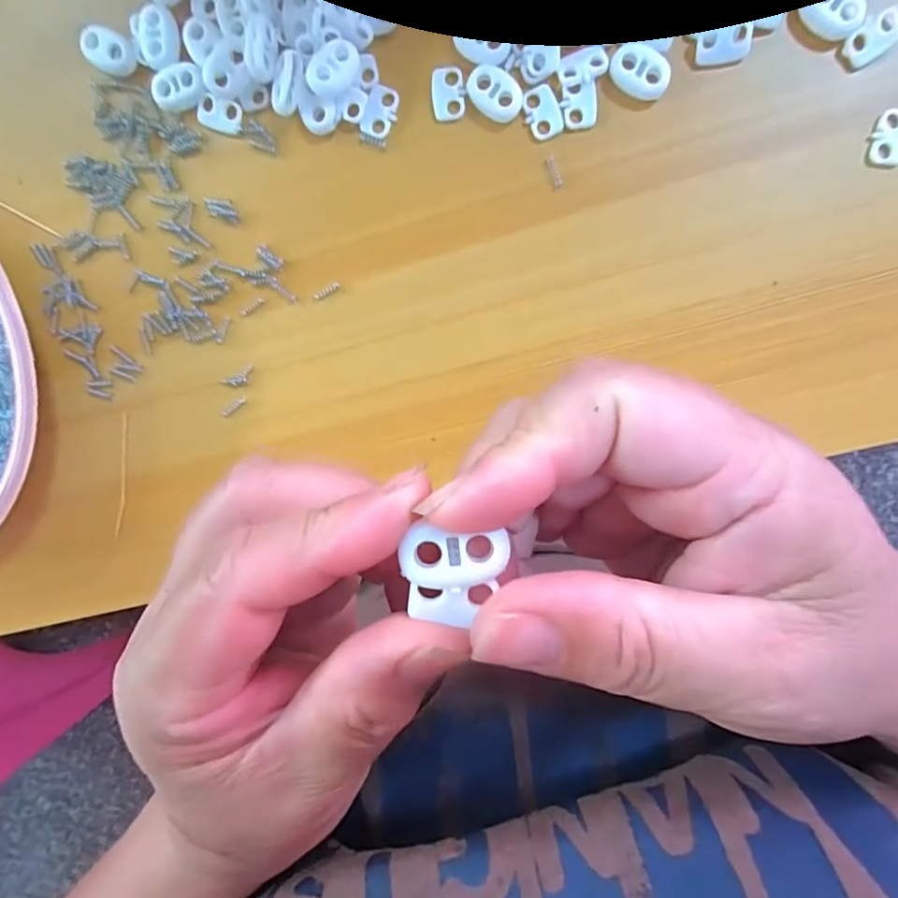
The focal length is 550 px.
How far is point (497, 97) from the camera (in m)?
0.205
